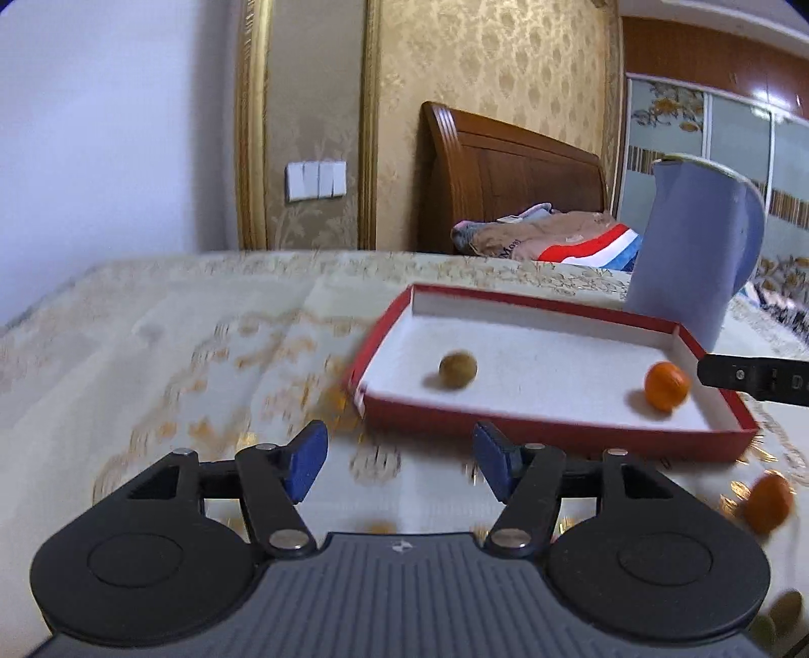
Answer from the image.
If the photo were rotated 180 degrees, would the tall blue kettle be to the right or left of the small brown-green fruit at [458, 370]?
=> Left.
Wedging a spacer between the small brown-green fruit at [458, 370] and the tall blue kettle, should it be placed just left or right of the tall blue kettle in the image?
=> Left.
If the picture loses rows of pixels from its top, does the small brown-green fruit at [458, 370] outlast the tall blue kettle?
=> Yes.
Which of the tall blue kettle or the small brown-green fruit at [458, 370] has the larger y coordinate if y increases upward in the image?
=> The tall blue kettle.
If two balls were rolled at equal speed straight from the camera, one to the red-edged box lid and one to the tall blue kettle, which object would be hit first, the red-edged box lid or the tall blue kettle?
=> The red-edged box lid.
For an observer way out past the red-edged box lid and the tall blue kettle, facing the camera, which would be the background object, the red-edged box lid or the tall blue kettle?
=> The red-edged box lid.
